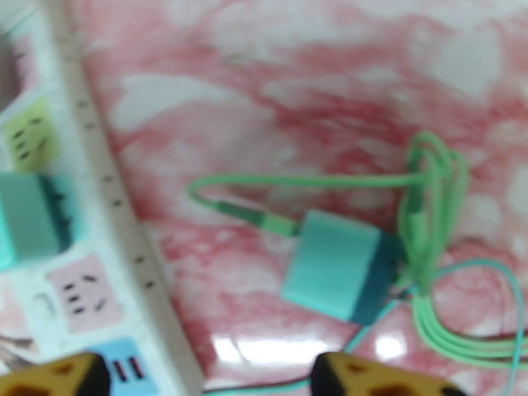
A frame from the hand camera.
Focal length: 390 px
Q: Sweeping the loose teal adapter away from the teal plug means moving it which way in the image, right or left? Return JSON.
A: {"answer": "right"}
Q: For someone behind the camera facing the same way, is the teal plug on their right-hand side? Return JSON.
A: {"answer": "no"}
Q: If a divider is placed between the power strip and the loose teal adapter, on which side of it in the image does the power strip end up, right or left? Return JSON.
A: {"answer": "left"}
